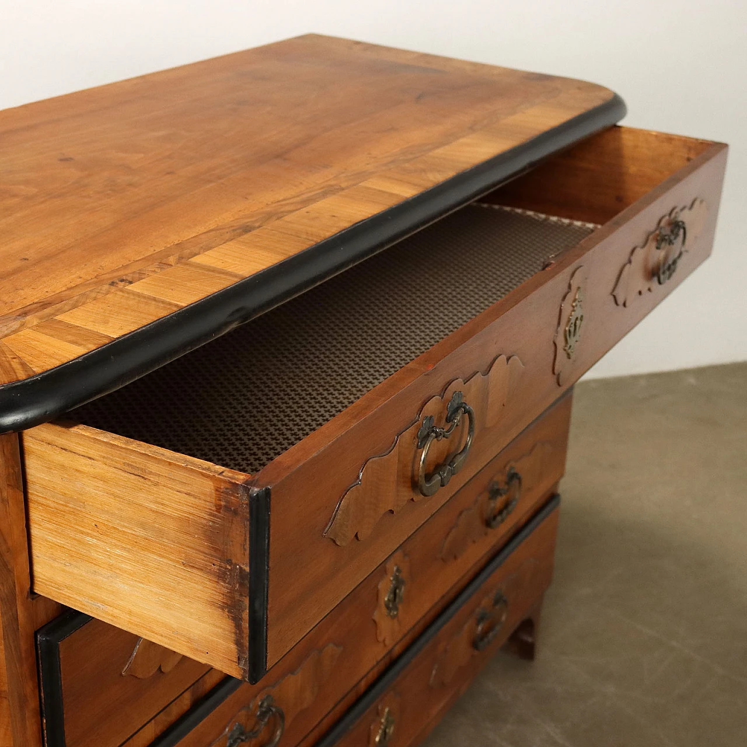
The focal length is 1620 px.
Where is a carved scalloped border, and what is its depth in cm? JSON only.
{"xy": [393, 501], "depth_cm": 185.3}
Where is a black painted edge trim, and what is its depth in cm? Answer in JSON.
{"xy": [258, 583], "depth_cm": 162.3}
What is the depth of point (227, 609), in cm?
164.0
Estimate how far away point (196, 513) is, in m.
1.613
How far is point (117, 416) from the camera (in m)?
1.979
